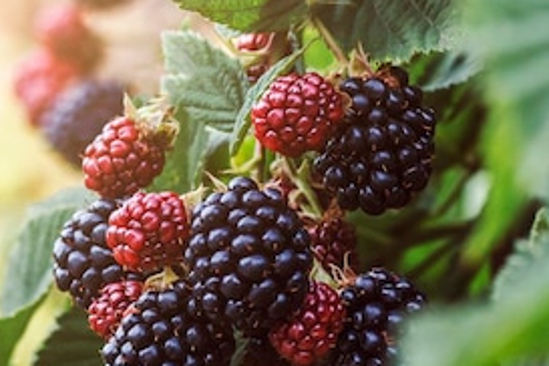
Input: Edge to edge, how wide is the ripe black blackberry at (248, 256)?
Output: 2.0 centimetres
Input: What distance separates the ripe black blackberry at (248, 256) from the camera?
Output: 32.1 centimetres
